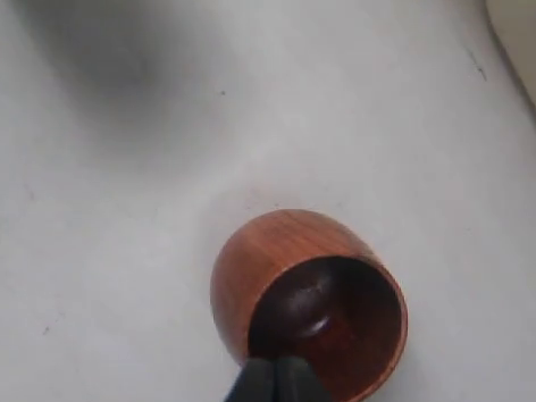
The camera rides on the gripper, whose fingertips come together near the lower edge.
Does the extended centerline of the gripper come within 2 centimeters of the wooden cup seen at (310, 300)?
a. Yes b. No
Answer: b
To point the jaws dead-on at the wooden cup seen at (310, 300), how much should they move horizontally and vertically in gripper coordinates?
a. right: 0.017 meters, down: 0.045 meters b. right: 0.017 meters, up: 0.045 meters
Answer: a
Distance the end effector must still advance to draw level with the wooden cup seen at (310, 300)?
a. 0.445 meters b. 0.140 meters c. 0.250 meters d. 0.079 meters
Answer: b
